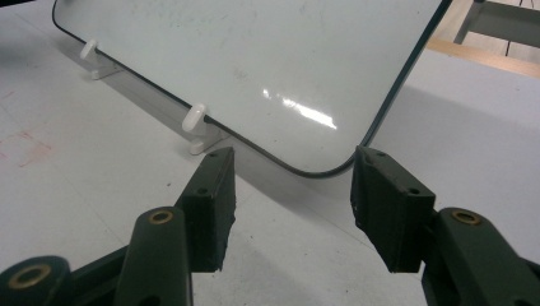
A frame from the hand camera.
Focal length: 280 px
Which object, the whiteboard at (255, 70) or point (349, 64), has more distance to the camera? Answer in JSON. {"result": "whiteboard at (255, 70)"}
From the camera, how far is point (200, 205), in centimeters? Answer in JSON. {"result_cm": 7.2}
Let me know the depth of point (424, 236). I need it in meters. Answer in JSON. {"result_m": 0.071}
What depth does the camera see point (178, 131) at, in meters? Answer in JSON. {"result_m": 0.235}
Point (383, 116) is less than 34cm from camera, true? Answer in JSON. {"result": true}
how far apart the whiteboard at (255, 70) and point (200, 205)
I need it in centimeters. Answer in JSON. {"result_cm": 13.8}
